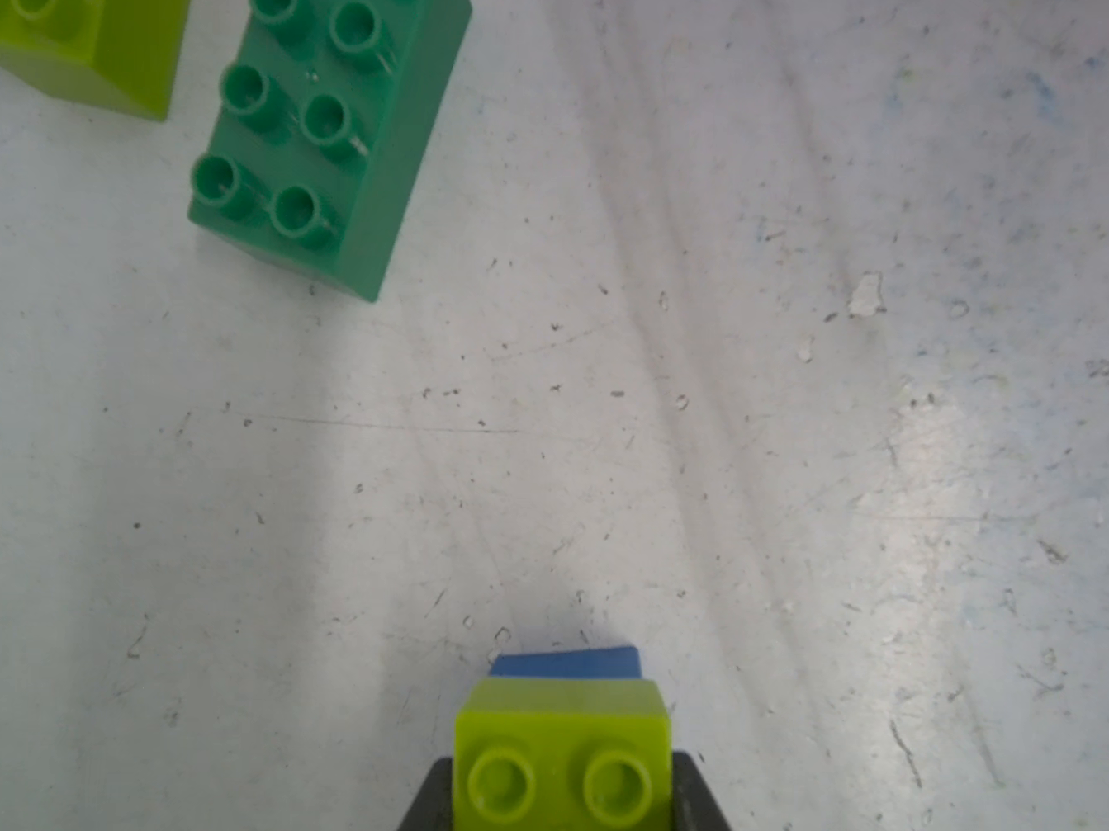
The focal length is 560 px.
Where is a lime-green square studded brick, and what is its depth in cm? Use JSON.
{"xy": [560, 748], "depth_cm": 7.4}
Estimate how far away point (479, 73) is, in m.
0.111
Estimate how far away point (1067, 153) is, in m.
0.106
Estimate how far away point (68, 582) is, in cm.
11.8
